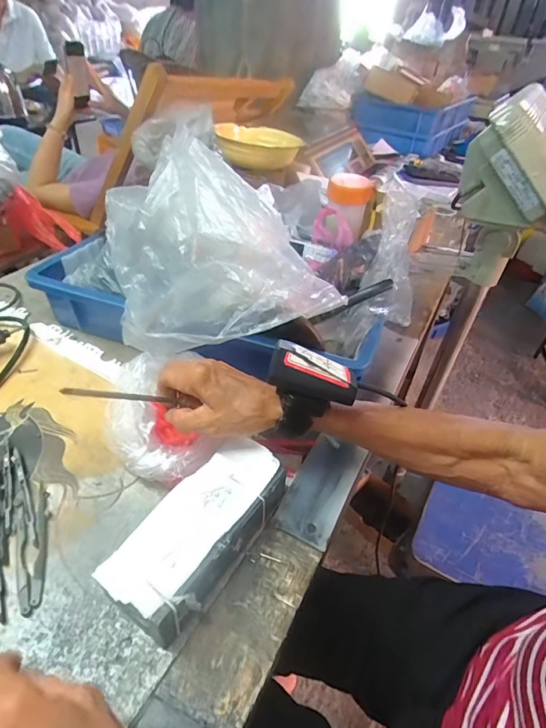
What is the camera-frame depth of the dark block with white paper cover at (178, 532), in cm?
33.5
